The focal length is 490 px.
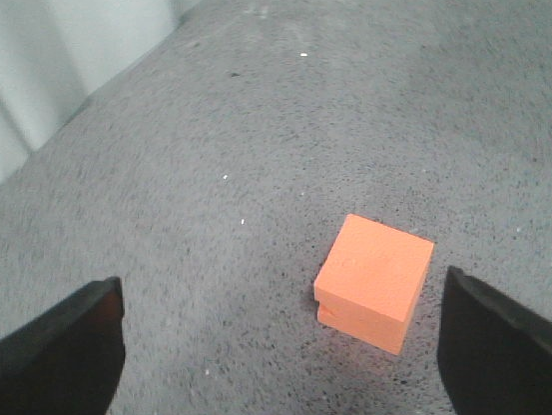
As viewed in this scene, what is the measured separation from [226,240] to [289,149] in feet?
0.359

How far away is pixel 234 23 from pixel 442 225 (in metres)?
0.352

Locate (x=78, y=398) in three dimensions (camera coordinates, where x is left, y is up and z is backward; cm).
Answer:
(3.4, -3.3, -8.6)

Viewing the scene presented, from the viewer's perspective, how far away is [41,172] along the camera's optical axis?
1.570 feet

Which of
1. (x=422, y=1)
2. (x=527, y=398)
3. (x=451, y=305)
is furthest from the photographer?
(x=422, y=1)

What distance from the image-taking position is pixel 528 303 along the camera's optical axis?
1.138 feet

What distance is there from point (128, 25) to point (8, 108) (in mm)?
159

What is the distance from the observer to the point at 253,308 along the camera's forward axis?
0.372 m

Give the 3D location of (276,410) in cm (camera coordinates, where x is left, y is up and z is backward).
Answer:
(-0.1, -13.4, -32.9)

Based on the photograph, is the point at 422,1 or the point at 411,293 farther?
the point at 422,1

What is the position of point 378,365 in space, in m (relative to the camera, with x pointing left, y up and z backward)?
(-0.070, -0.107, -0.337)

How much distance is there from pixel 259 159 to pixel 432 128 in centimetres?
16.3

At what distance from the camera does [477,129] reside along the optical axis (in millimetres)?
442

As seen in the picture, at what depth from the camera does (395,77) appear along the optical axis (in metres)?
0.494

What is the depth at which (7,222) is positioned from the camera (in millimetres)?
448

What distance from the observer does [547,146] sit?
42.1cm

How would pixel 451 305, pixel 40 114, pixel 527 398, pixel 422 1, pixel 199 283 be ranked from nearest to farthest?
pixel 527 398
pixel 451 305
pixel 199 283
pixel 40 114
pixel 422 1

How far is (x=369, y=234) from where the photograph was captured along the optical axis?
1.062ft

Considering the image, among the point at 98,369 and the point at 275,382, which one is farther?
the point at 275,382

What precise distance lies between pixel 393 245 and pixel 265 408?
0.138 metres

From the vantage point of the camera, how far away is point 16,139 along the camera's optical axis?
0.468 metres

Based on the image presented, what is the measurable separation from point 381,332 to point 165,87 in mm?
354

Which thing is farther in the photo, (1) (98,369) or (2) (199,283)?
(2) (199,283)
